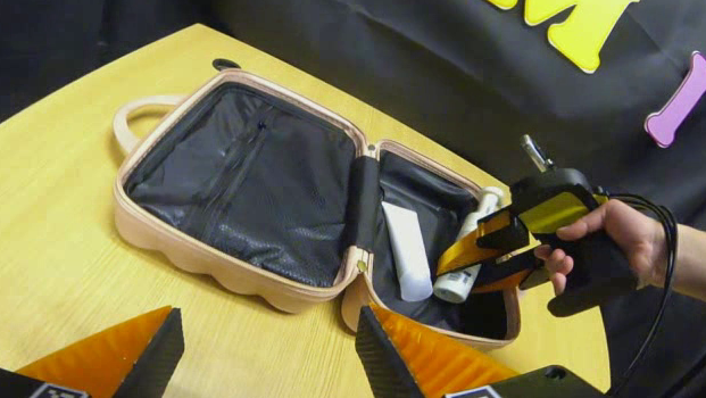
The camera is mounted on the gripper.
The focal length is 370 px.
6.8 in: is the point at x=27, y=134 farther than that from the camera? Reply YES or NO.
YES.
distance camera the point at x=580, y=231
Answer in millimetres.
334 mm.
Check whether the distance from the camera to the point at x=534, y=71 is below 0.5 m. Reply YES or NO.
NO.
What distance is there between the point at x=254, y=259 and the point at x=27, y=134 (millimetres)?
274 mm.
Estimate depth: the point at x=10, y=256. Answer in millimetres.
184 mm.
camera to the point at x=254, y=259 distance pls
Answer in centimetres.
28.0 cm.
